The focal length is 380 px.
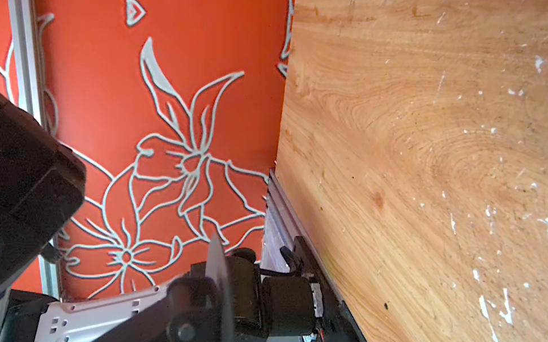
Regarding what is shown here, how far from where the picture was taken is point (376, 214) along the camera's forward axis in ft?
1.129

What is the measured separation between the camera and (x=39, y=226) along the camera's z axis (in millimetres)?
130

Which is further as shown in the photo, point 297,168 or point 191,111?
point 191,111

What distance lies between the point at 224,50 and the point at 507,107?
1.672 ft

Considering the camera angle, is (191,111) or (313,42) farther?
(191,111)

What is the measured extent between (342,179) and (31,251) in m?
0.325

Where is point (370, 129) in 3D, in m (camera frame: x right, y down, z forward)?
(0.085, -0.035, 0.357)

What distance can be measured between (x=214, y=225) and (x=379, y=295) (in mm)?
480

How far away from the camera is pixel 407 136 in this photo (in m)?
0.301

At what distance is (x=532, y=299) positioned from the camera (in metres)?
0.197

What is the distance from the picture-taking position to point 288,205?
2.014ft

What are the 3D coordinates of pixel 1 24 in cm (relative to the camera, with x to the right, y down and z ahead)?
(-42.9, -21.6, 55.4)

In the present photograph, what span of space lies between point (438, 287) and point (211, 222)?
550 mm

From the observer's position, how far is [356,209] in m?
0.380

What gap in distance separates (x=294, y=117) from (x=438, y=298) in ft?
1.204

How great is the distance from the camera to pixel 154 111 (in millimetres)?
658

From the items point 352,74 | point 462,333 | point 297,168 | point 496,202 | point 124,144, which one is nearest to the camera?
point 496,202

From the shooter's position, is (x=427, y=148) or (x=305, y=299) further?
(x=305, y=299)

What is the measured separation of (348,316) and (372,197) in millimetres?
124

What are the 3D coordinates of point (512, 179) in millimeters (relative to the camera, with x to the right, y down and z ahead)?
(121, 4, 211)

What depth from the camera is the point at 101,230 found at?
0.713 metres

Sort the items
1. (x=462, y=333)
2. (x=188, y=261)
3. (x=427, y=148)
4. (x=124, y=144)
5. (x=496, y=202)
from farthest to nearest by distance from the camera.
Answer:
(x=188, y=261), (x=124, y=144), (x=427, y=148), (x=462, y=333), (x=496, y=202)

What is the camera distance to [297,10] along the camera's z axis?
0.582 metres
